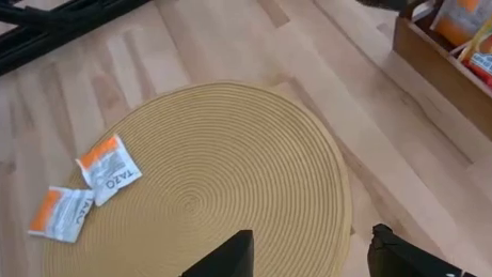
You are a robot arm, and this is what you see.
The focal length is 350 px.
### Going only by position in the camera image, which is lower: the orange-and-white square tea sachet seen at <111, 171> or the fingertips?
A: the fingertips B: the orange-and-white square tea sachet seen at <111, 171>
A

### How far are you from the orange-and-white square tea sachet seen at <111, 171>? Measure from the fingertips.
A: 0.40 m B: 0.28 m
A

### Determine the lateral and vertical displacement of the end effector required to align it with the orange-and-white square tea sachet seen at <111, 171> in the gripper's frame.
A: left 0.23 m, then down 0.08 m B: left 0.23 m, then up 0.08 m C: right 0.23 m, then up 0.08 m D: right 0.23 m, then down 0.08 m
A

